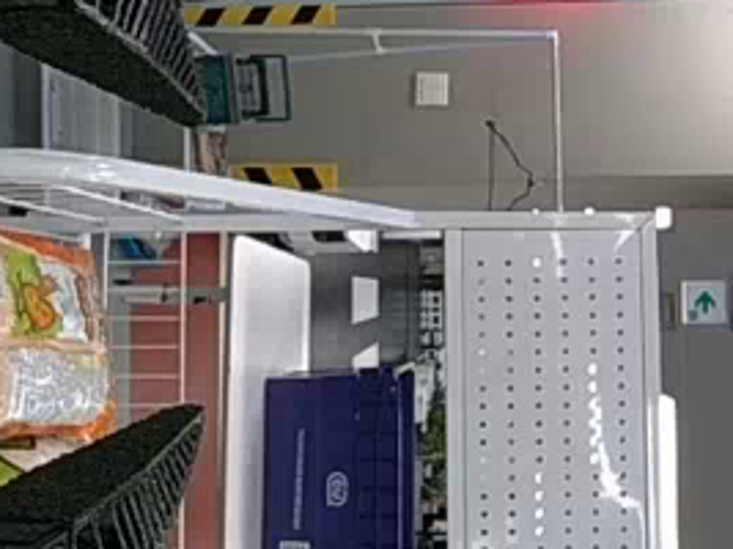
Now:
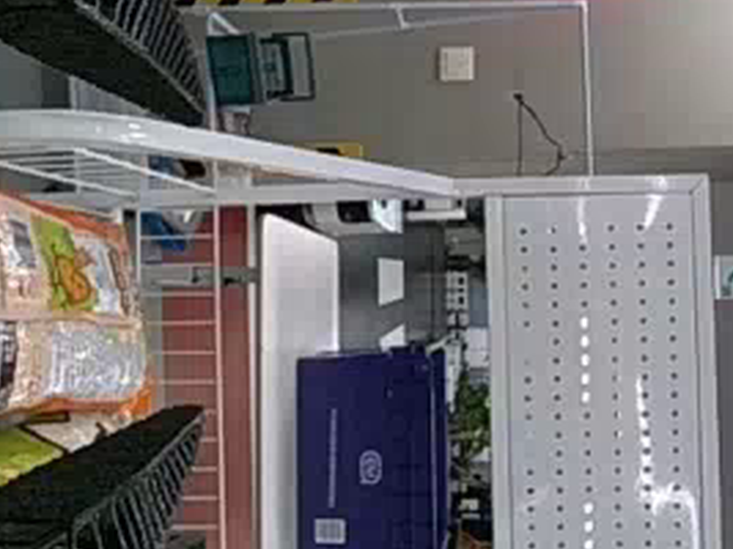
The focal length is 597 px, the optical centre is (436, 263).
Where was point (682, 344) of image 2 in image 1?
[629, 373]
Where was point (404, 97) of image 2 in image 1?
[380, 120]
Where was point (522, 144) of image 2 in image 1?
[494, 169]
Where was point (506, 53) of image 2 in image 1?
[480, 80]
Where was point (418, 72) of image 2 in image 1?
[394, 96]
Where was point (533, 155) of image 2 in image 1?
[505, 180]
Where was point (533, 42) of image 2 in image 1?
[507, 70]
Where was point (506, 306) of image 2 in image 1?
[463, 335]
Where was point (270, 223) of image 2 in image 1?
[242, 245]
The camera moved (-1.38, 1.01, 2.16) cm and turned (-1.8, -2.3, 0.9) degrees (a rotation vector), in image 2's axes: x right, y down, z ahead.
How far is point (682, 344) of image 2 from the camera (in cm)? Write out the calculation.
Same point in image 1: (629, 373)
Lens distortion: small
Corrected for the turn = (629, 373) rotated by (1.8, 2.3, -0.9) degrees = (656, 352)
Disparity in x = 656 - 682 = -26 px
Pixels from centre = 656 - 436 = 220 px
Depth = (focal length * move right - pixels from centre * move ahead) / disparity = (597 * (-1.38) - 220 * 2.16) / (-26) = (-823.86 - 475.2) / (-26) = -1299.06 / (-26) = 50.0 cm
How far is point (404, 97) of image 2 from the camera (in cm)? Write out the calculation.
Same point in image 1: (380, 120)
Lens distortion: small
Corrected for the turn = (380, 120) rotated by (1.8, 2.3, -0.9) degrees = (401, 101)
Disparity in y = 101 - 97 = 4 px, too small to triangulate
Estimated depth ~ 225.4 cm
